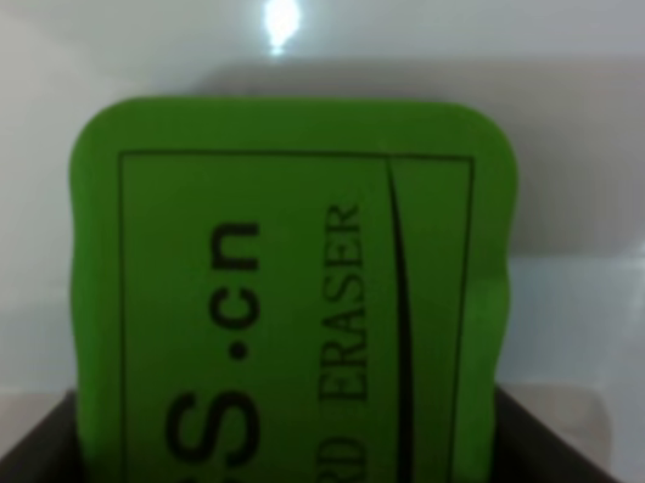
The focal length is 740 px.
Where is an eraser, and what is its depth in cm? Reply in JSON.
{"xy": [291, 325], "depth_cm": 8.6}
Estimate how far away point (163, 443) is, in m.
0.088
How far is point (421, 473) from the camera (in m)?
0.090
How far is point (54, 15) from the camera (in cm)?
9.5
